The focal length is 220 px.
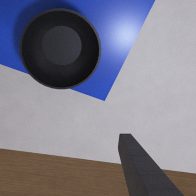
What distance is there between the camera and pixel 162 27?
0.338 metres

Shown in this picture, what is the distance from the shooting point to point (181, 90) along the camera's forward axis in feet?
1.271

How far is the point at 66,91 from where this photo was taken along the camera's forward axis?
1.212 feet

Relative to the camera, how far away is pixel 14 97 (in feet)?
1.199

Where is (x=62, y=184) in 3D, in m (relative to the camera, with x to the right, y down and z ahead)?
(-0.215, 0.524, 1.338)

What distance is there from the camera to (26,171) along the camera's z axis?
1.273 m

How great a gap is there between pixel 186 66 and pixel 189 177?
3.937 feet

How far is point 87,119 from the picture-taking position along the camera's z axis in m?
0.397

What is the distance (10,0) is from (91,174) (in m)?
1.176

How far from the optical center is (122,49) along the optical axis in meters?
0.347

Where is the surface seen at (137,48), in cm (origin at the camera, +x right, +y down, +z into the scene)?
(5.9, -7.5, 34.9)

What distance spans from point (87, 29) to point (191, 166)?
13.44 inches

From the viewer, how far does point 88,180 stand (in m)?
1.338

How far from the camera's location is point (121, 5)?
1.046 ft

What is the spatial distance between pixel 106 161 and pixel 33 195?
3.689 feet

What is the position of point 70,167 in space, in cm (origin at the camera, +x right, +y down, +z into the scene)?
(-15.8, 40.1, 128.2)

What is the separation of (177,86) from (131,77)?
0.259 ft
